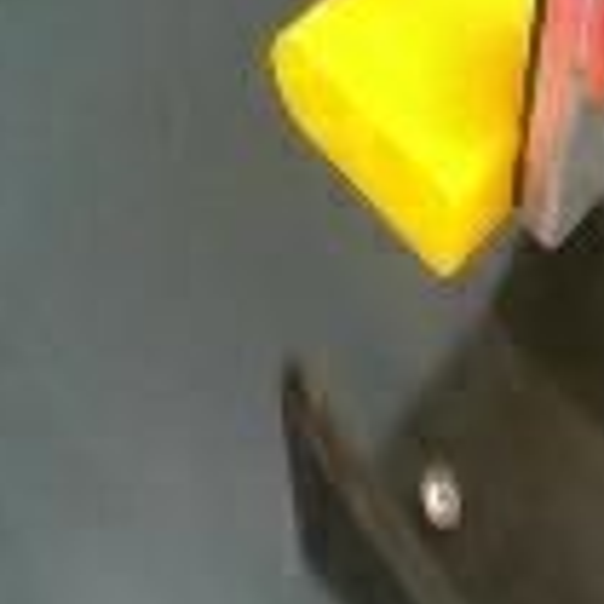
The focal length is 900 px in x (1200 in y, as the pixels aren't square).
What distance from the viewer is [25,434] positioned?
10.52 inches

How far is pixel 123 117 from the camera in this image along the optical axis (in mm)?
314

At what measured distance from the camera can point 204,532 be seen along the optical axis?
0.251 metres

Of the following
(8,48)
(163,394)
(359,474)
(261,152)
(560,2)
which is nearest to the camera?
(560,2)

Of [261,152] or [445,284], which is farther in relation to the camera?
[261,152]

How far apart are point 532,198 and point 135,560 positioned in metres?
0.155

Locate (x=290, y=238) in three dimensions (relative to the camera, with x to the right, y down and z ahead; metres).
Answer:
(-0.003, -0.015, 0.289)

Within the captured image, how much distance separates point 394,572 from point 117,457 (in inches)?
4.13

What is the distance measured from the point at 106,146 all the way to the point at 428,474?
140 mm

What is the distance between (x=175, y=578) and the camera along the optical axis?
0.246 meters

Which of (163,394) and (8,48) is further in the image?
(8,48)

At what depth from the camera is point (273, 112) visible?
31.1 centimetres

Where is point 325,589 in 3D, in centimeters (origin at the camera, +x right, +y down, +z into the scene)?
(0.7, 5.7, 24.0)

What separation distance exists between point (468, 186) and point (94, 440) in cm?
16.3

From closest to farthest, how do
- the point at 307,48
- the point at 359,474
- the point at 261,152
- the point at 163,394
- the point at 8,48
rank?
the point at 307,48 → the point at 359,474 → the point at 163,394 → the point at 261,152 → the point at 8,48

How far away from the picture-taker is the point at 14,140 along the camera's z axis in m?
0.312

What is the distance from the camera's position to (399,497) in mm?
244

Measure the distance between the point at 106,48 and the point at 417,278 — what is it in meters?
0.131

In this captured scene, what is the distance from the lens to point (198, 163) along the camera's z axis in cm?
30.4

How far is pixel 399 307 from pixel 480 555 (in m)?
0.066

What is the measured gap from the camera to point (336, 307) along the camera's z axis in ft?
0.910

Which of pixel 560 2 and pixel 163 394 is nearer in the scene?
pixel 560 2

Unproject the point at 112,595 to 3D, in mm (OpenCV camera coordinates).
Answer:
(-49, 58, 246)
